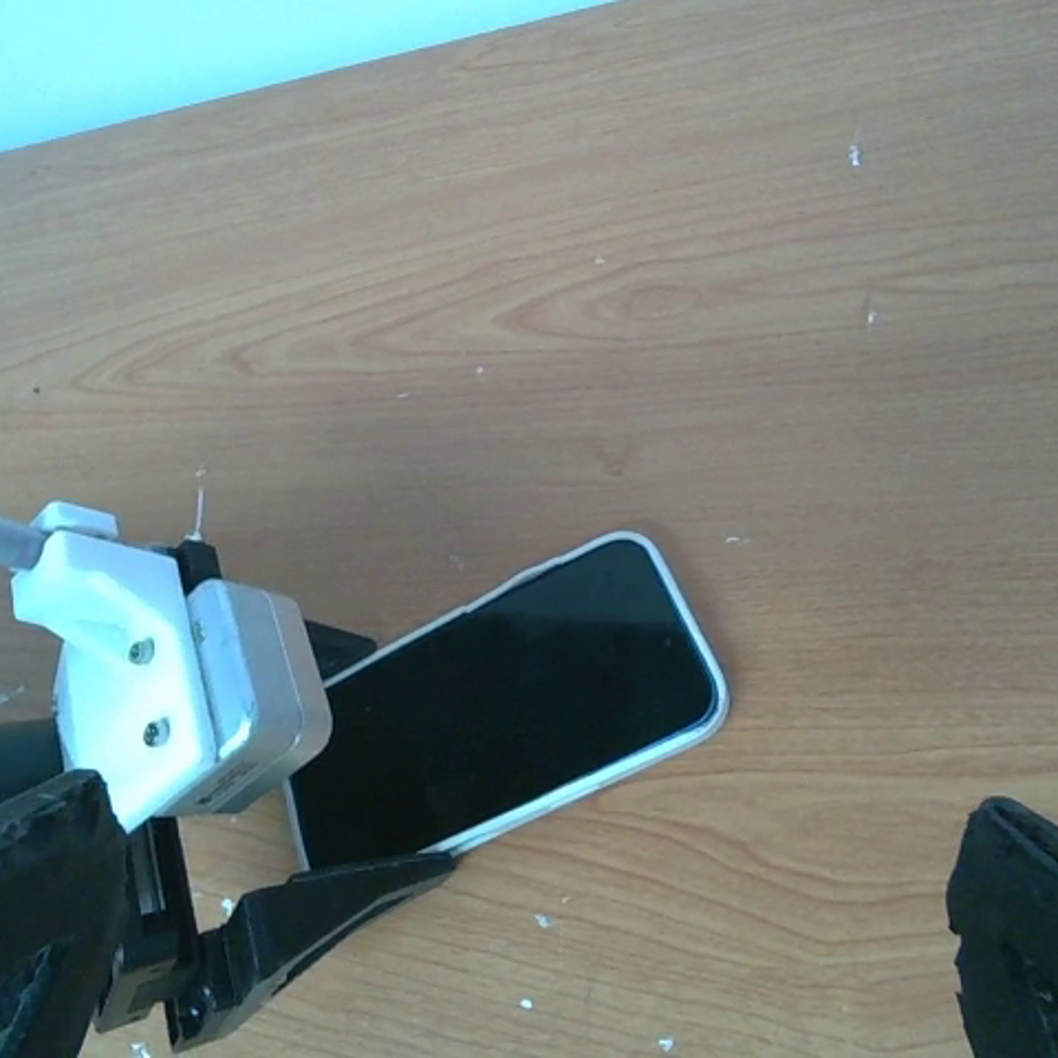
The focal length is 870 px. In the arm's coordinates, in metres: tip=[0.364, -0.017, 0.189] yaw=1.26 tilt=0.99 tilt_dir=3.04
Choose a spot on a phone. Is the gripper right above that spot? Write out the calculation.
Phone: at (578, 673)
Where the gripper would land: (736, 909)
Gap right in the picture ≈ -0.042 m
Gap up in the picture ≈ 0.072 m
Picture right, in the arm's axes = (cos(yaw), sin(yaw)) = (cos(1.26), sin(1.26)) = (0.306, 0.952)
Picture up, in the arm's axes = (-sin(yaw), cos(yaw)) = (-0.952, 0.306)
Move = gap right × picture right + gap up × picture up = -0.042 × (0.306, 0.952) + 0.072 × (-0.952, 0.306) = (-0.081, -0.018) m
New position = tip + move = (0.364, -0.017) + (-0.081, -0.018) = (0.283, -0.035) m
Distance to move = √((-0.081)² + (-0.018)²) = 0.083 m
Lined up (within 0.02 m)? 0.083 ≥ 0.02, so no
